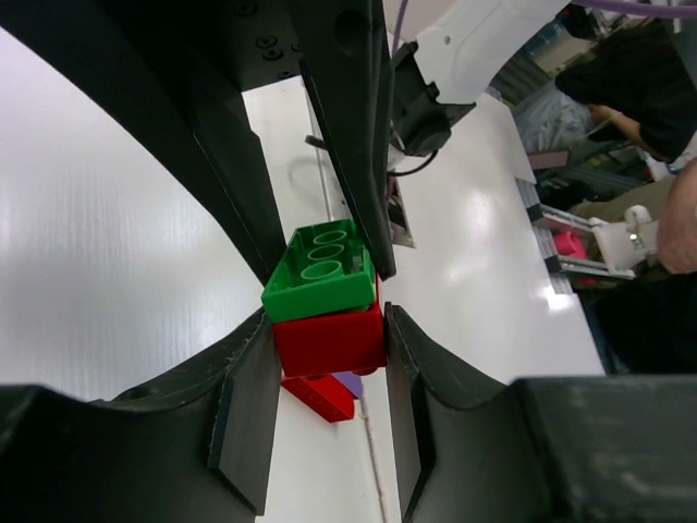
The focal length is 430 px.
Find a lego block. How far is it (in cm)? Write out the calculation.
Position in the image: (306, 272)
Endpoints: (271, 277), (370, 262)
Size in pixels = sqrt((370 - 271)^2 + (277 - 262)^2) = 100 px
True size: about 3.1 cm
Depth = focal length * true size / size in pixels = 430 * 3.1 / 100 = 13.3 cm
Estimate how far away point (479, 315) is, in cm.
58.4
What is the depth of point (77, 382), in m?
0.261
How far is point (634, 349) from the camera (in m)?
0.889
